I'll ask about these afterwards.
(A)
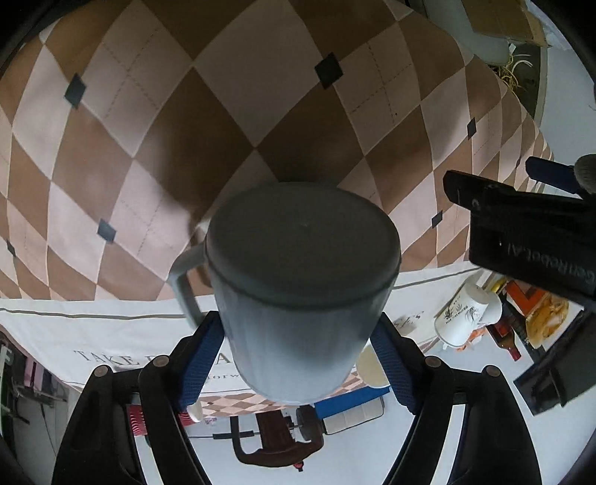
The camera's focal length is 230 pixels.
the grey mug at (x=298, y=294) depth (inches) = 2.6
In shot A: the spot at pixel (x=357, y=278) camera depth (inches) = 2.7
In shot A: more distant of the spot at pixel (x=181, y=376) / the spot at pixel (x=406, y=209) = spot at pixel (x=406, y=209)
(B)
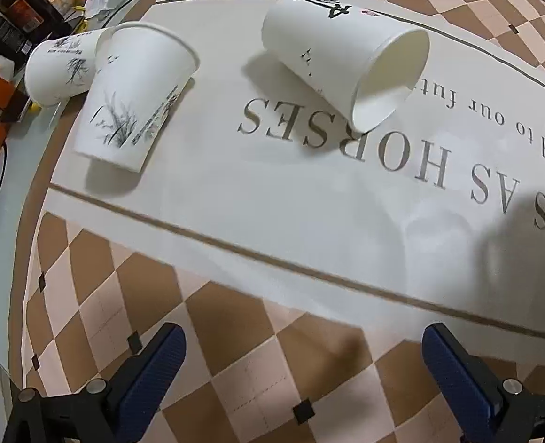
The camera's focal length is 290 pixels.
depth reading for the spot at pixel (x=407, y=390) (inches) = 5.4
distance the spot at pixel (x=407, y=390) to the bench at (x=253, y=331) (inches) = 3.9
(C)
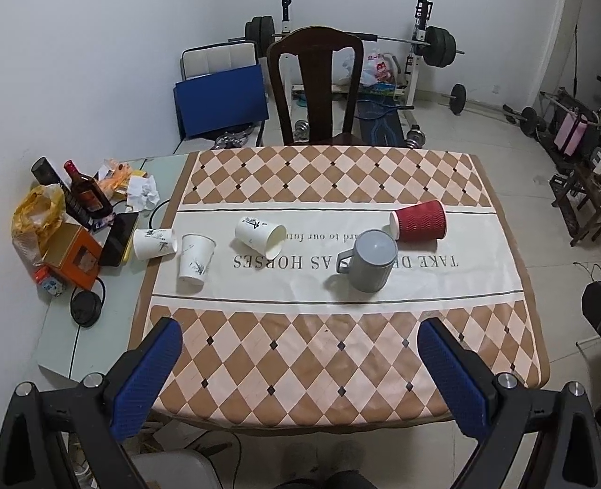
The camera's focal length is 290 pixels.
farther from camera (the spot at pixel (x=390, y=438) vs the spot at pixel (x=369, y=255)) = spot at pixel (x=390, y=438)
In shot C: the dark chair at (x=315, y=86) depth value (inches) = 42.9
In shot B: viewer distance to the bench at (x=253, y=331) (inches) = 6.2
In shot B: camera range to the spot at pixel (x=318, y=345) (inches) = 6.0
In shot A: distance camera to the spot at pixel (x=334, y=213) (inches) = 3.6
